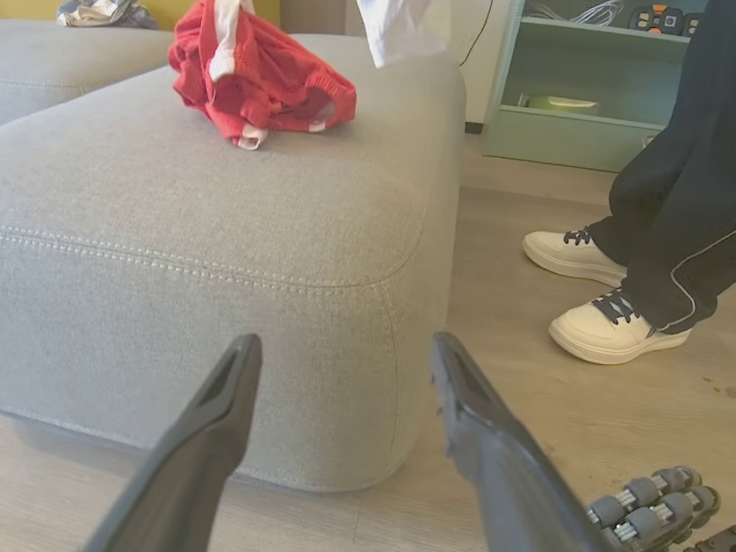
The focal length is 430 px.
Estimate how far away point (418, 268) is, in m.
0.357
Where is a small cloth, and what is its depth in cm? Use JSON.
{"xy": [125, 14], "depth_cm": 92.2}
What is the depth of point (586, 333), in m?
0.717
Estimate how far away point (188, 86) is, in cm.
41.9
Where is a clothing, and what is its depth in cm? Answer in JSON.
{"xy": [257, 82], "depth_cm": 38.9}
